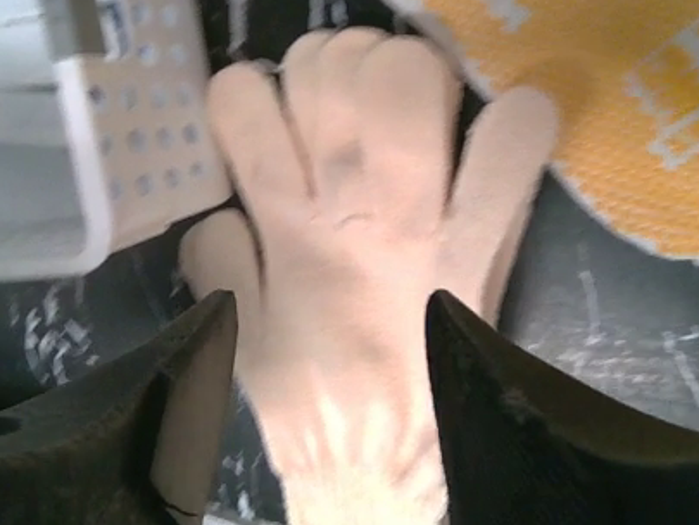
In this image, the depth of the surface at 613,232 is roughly 8.6in.
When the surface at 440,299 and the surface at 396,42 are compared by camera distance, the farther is the surface at 396,42.
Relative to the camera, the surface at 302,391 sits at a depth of 10.2in.
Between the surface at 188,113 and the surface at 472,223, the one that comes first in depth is the surface at 472,223.
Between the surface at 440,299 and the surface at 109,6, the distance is 6.2in.
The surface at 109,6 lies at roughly 8.6in from the camera.
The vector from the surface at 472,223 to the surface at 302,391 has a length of 3.8in.
